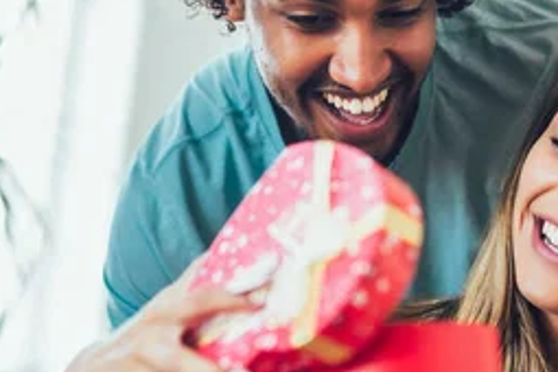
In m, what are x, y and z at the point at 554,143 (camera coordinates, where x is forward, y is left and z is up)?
(1.38, -0.26, 0.04)

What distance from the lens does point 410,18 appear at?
1440mm

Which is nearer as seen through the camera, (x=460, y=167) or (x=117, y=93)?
(x=460, y=167)

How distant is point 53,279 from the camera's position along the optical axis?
384 centimetres

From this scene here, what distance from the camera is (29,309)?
148 inches

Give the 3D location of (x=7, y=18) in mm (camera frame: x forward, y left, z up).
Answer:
(3145, 581, 358)

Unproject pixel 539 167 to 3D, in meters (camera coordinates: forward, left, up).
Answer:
(1.36, -0.24, 0.02)

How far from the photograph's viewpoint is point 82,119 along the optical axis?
4.00 meters

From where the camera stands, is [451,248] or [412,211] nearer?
[412,211]

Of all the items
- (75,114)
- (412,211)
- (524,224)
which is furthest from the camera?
(75,114)

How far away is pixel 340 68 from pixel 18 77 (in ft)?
7.44

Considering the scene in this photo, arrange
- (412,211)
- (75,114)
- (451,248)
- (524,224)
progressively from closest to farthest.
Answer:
(412,211), (524,224), (451,248), (75,114)

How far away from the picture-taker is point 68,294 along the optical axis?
12.7 feet

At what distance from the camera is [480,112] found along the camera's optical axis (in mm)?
1651

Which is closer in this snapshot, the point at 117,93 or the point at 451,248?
the point at 451,248

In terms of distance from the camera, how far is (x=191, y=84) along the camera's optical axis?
1.80 metres

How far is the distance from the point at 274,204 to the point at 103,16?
3241 millimetres

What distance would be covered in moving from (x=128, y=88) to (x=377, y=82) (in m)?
2.66

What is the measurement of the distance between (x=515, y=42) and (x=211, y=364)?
93cm

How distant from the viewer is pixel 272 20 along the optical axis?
4.81 ft

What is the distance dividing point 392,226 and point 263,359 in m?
0.11

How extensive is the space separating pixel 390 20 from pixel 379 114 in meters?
0.09

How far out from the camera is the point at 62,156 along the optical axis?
3.86 meters
